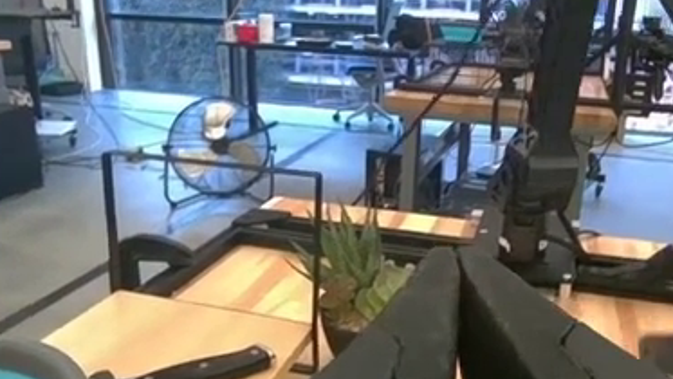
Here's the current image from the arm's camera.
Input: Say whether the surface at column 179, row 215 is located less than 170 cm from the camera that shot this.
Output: no
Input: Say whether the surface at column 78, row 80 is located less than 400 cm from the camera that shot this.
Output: no
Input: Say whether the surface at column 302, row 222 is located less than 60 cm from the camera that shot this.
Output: no
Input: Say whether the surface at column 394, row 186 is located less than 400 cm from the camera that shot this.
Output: yes
